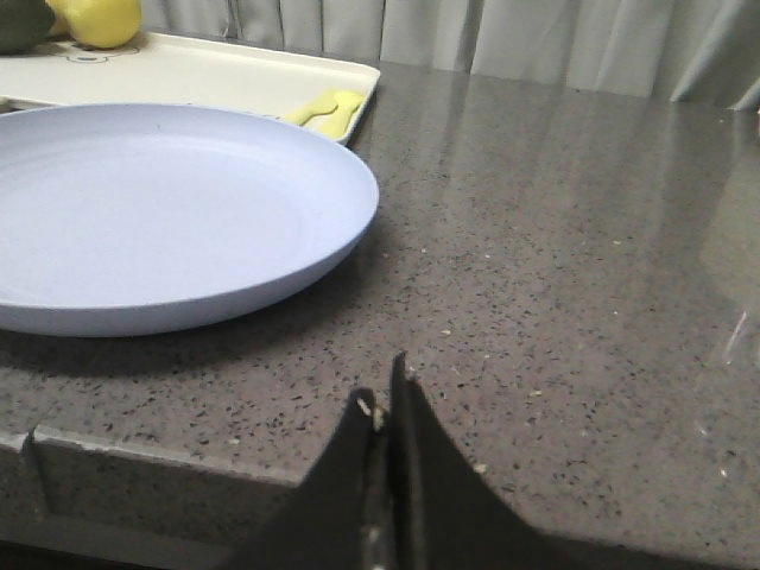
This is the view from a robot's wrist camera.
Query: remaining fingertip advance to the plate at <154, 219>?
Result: 0.196 meters
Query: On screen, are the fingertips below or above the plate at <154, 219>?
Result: below
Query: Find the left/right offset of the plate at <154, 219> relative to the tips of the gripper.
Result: 0.119 meters to the left
